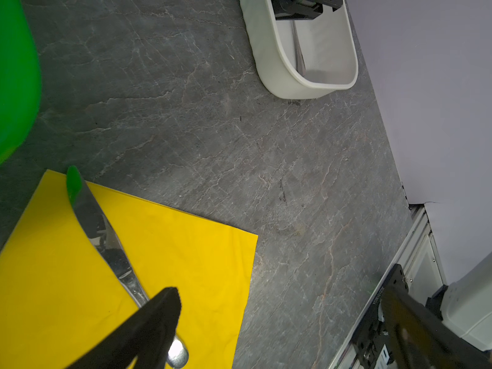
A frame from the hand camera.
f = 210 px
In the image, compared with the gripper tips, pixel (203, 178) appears higher.
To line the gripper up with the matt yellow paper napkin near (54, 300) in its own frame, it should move 16.2 cm to the left and 5.4 cm down.
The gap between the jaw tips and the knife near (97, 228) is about 16.5 cm.
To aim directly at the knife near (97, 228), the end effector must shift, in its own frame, down.
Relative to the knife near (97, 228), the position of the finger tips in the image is lower.
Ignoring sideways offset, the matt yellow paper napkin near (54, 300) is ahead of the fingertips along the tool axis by 4.0 cm.
